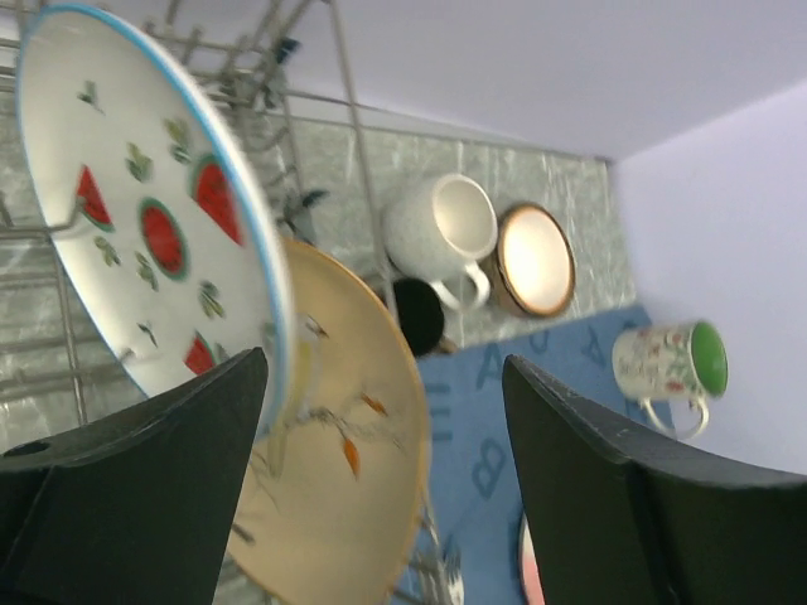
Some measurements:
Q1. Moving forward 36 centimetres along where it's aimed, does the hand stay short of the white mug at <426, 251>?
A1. no

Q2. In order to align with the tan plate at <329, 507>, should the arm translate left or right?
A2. Left, no doubt.

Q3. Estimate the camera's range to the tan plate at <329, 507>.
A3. Looks like 26.2 centimetres.

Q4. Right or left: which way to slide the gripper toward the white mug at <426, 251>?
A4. The answer is right.

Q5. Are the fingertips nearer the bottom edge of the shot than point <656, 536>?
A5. No.

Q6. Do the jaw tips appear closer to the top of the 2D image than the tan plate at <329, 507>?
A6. Yes.

